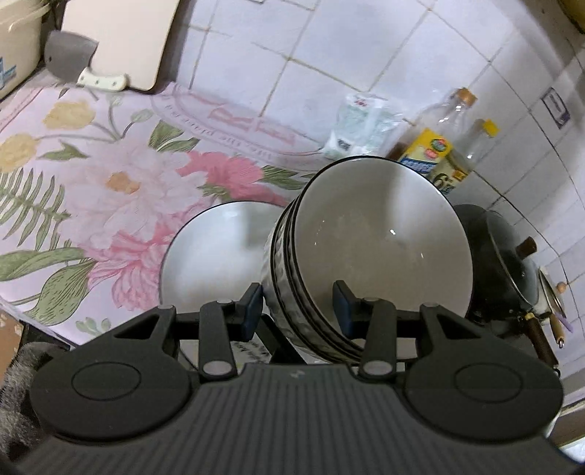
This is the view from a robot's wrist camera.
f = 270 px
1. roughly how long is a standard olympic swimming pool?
50 metres
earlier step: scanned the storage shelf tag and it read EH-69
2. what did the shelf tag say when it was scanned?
the shelf tag read EH-69.
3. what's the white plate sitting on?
the white plate is on the floral tablecloth.
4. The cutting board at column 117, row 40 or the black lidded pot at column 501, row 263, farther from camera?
black lidded pot
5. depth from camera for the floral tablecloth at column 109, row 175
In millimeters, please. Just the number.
284
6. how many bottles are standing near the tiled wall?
two
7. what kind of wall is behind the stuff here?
a white tiled wall
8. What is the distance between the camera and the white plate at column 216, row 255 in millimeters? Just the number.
263
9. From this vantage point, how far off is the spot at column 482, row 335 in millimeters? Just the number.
66
